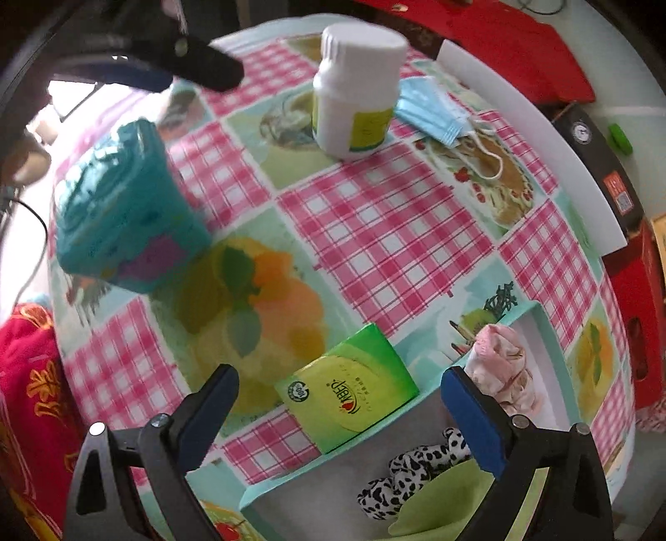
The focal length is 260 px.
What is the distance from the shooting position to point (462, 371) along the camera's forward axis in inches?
3.85

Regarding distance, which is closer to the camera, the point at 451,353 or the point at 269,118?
the point at 451,353

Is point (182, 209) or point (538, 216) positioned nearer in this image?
point (182, 209)

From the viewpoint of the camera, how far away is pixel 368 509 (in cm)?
10.1

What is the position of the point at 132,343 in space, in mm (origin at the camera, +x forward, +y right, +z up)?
(140, -150, -37)

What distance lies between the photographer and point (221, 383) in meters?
0.091

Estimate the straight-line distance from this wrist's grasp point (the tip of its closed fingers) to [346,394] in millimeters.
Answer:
17

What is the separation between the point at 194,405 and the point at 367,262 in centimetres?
12.9

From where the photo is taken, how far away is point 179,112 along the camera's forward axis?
0.592 feet

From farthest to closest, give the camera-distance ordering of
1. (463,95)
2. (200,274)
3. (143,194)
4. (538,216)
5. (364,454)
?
(463,95) > (538,216) > (200,274) > (364,454) > (143,194)

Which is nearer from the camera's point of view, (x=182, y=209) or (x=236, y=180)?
(x=182, y=209)

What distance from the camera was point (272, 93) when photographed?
195mm

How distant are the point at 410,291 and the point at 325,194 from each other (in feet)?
0.297

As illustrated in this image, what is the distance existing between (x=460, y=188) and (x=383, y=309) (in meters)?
0.126

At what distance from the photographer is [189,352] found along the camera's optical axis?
14.4 centimetres

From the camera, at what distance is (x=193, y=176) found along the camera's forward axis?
170 millimetres

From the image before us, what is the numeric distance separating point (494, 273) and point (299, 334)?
15.1cm

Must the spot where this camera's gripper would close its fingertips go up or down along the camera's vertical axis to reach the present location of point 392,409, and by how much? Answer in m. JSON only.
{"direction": "down", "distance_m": 0.024}

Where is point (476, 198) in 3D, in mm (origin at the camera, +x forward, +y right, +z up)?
(183, 118, 80)

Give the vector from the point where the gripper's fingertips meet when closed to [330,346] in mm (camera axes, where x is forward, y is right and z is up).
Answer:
(22, -6, 5)

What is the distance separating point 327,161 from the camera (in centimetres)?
18.1

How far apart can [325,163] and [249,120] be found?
9.3 cm

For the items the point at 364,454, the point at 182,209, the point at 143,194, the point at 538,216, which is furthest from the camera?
the point at 538,216

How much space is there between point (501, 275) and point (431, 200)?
0.081 meters

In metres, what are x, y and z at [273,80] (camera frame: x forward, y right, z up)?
(0.198, -0.070, 0.229)

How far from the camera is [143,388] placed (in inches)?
5.25

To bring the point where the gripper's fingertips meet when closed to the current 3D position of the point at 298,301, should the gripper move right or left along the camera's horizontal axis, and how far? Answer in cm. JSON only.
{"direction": "left", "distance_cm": 2.5}
